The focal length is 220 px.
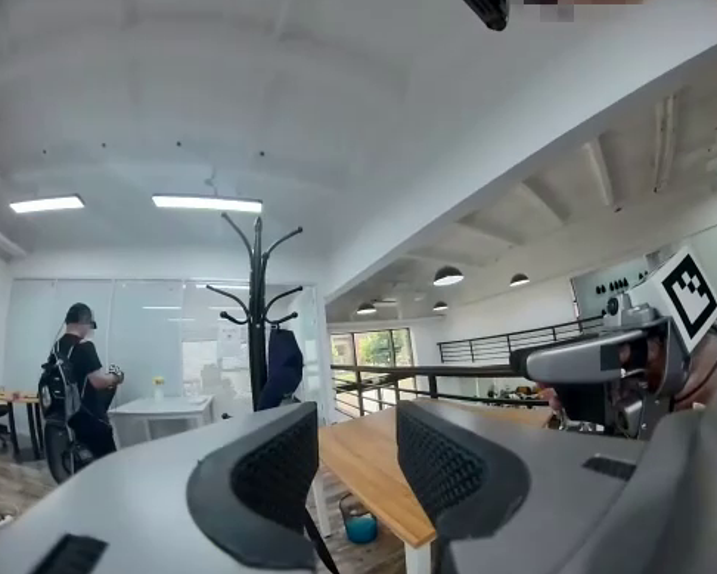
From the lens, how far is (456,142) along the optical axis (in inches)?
60.91

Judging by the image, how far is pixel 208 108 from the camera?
5.881 ft

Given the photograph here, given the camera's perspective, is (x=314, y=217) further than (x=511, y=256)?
No

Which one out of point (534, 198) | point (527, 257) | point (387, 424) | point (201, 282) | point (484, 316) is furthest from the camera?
point (484, 316)

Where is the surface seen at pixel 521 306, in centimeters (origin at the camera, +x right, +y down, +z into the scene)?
(455.0, 50.8, 537.8)

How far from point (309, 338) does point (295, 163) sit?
8.958ft

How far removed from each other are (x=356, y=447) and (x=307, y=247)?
353.4 cm

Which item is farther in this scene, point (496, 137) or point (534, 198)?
point (534, 198)

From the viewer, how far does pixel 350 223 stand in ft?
10.368

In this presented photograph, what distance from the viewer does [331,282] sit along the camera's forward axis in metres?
3.596

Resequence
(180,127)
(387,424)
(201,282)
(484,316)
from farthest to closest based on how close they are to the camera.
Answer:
(484,316) → (201,282) → (180,127) → (387,424)

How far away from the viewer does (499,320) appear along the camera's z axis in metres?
5.869

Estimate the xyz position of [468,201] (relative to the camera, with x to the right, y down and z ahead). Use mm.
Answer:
(813, -641, 1501)

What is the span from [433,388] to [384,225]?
5.630ft

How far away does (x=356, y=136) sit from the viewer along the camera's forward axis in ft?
8.120

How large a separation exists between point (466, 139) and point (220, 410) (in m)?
4.053

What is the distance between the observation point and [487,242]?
5062 mm

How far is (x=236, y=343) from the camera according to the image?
2905 mm

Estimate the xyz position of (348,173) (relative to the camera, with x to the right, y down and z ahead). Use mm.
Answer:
(-139, -1643, 3021)

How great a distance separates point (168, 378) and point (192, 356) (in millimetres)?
446

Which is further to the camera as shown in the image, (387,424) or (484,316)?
(484,316)

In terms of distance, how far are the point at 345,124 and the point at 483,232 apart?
3.801 meters

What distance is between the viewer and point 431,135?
1.794 m
